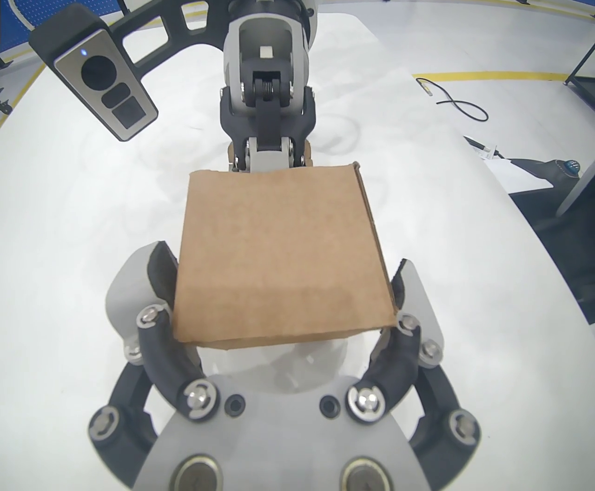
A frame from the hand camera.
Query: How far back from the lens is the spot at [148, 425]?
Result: 2.8 inches
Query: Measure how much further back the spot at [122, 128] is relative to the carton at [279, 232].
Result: 1.7 inches
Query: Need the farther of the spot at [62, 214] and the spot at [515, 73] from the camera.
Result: the spot at [515, 73]
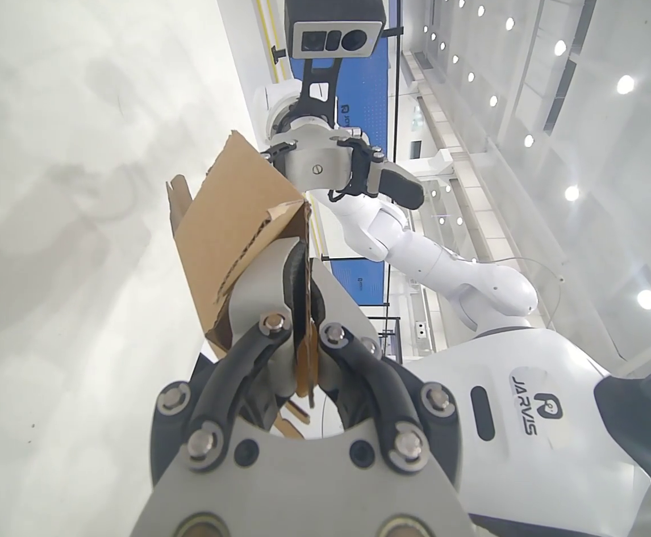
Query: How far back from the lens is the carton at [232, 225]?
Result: 4.5 inches
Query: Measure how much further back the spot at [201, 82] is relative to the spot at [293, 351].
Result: 12.0 inches
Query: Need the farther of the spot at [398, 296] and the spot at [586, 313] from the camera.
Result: the spot at [398, 296]
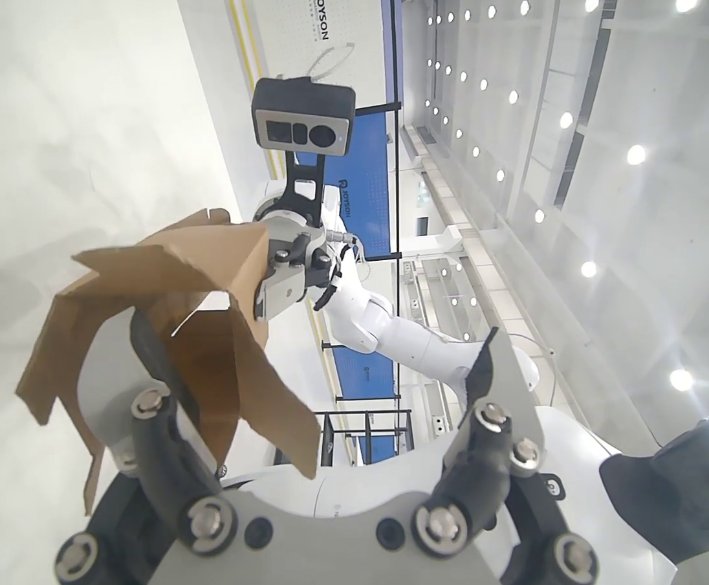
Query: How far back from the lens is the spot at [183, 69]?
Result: 18.7 inches
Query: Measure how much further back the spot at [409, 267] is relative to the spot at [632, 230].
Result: 121.5 inches
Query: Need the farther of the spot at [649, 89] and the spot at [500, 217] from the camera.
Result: the spot at [500, 217]
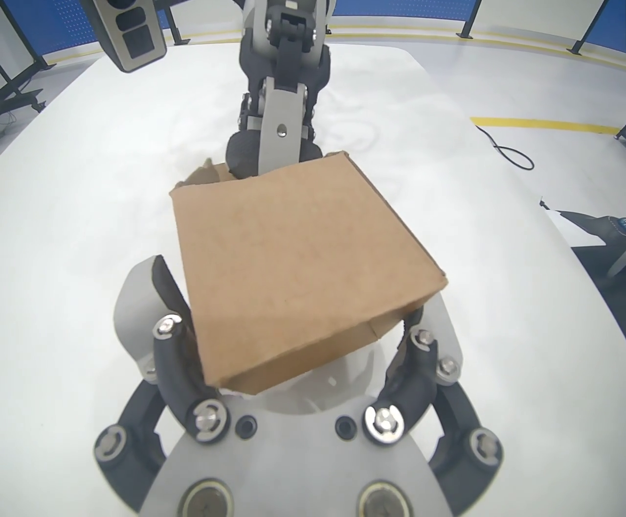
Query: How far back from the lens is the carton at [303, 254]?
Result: 3.4 inches
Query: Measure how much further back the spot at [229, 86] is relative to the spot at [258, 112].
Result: 7.6 inches
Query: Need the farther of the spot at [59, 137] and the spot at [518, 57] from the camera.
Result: the spot at [518, 57]
